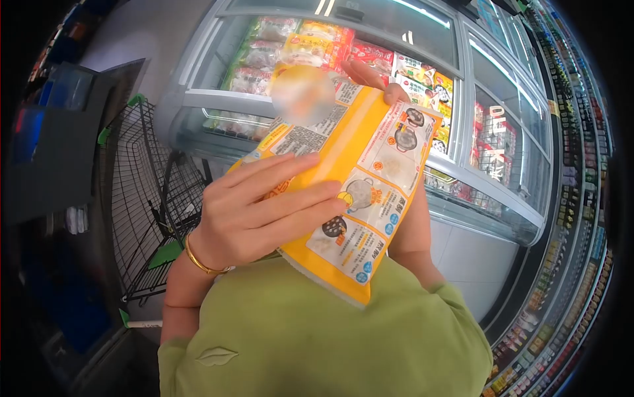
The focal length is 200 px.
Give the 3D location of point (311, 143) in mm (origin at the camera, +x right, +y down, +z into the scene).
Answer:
(-3, -54, 182)

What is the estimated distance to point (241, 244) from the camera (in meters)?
0.128

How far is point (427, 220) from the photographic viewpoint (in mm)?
307

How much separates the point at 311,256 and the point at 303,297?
3.5 centimetres

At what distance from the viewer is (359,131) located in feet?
0.604

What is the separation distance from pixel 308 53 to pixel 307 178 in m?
0.731

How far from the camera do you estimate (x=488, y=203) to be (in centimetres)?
85.4

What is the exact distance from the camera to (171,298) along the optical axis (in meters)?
0.215

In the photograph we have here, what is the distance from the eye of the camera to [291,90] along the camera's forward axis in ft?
1.762

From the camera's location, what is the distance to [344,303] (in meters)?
0.148

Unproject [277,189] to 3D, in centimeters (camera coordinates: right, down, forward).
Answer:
(-3.0, -1.0, 16.4)

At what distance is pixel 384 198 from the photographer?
16.7 cm

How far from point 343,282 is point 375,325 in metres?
0.047

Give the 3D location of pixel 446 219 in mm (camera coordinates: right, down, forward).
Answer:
(507, 65, 655)

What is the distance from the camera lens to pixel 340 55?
65.1cm
